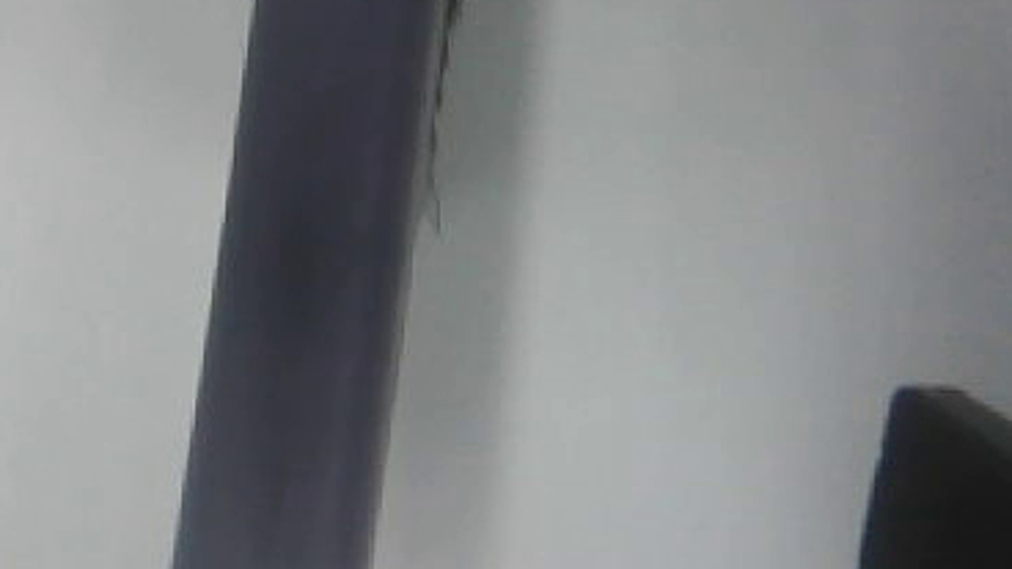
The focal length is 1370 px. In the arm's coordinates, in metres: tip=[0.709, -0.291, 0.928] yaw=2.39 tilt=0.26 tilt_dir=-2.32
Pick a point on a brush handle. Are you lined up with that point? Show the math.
Brush handle: pixel (328, 232)
Going straight down, the gripper lands at: (357, 284)
Gap right in the image ≈ -0.004 m
Gap up in the image ≈ 0.007 m
Image right, in the arm's axes = (cos(yaw), sin(yaw)) = (cos(2.39), sin(2.39)) = (-0.731, 0.683)
Image up, in the arm's axes = (-sin(yaw), cos(yaw)) = (-0.683, -0.731)
Move = gap right * image right + gap up * image up = -0.004 * (-0.731, 0.683) + 0.007 * (-0.683, -0.731) = (-0.002, -0.008) m
Target = tip + move = (0.709, -0.291) + (-0.002, -0.008) = (0.707, -0.299) m
Distance to move = sqrt((-0.002)^2 + (-0.008)^2) = 0.008 m
Lined up (within 0.02 m)? 0.008 < 0.02, so yes
